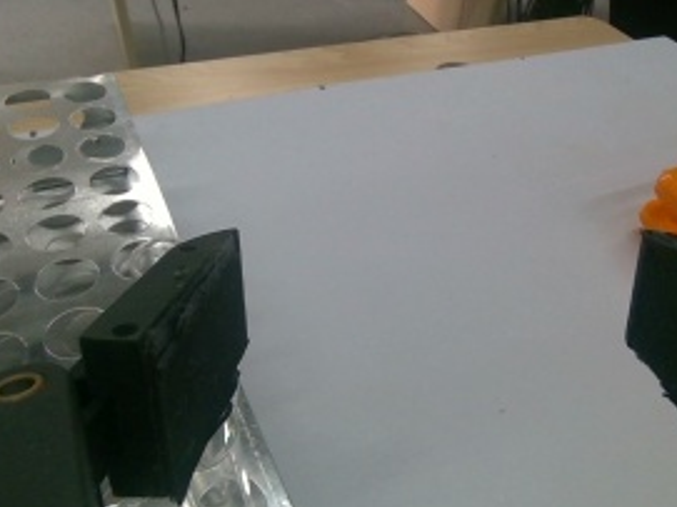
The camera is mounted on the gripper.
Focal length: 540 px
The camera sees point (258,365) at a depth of 0.25 m.
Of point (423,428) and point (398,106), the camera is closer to point (423,428).
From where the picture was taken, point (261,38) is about 1.94 m away.
